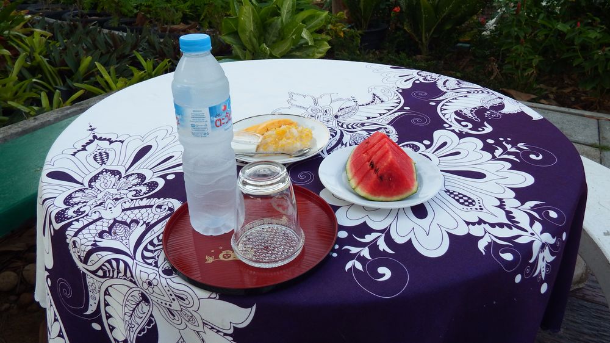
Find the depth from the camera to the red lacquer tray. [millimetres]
654
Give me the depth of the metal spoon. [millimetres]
862
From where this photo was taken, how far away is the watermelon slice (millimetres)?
756
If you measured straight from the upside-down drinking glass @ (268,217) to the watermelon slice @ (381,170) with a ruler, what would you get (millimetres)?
161
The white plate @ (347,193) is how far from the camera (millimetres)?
762
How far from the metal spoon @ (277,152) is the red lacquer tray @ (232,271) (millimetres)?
250
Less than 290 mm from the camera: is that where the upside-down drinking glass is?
nope
